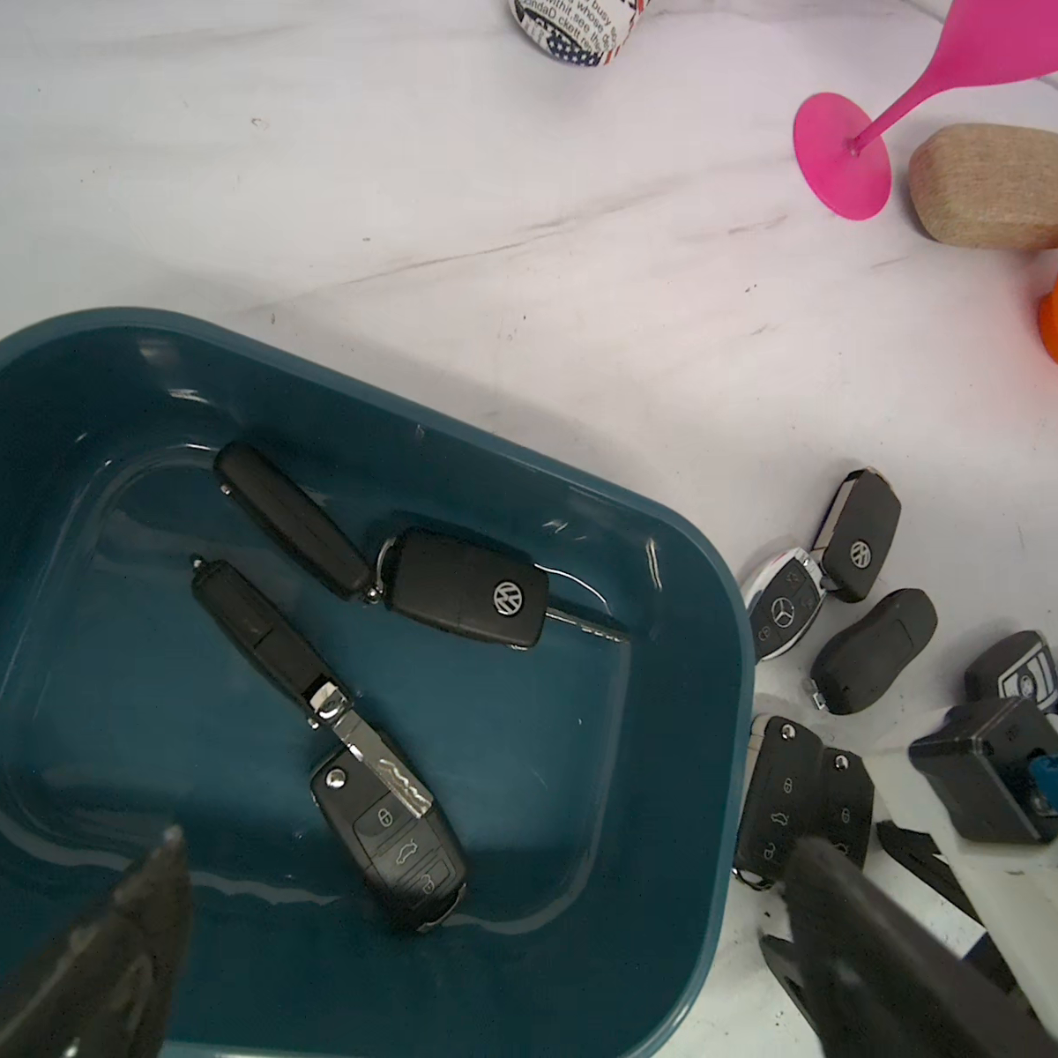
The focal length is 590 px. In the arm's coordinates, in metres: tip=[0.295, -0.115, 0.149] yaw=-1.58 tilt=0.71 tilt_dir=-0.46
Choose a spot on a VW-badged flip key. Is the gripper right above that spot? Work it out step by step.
VW-badged flip key: at (466, 592)
Spot straight below the gripper: (357, 746)
Offset right in the picture ≈ 0.039 m
Offset up in the picture ≈ 0.049 m
Picture right, in the arm's axes = (cos(yaw), sin(yaw)) = (cos(-1.58), sin(-1.58)) = (-0.009, -1.000)
Picture up, in the arm's axes = (-sin(yaw), cos(yaw)) = (1.000, -0.009)
Move = offset right × picture right + offset up × picture up = 0.039 × (-0.009, -1.000) + 0.049 × (1.000, -0.009) = (0.049, -0.039) m
Goal = tip + move = (0.295, -0.115) + (0.049, -0.039) = (0.344, -0.154) m
Length of the move = √(0.049² + (-0.039)²) = 0.063 m
Lined up (within 0.02 m)? 0.063 ≥ 0.02, so no
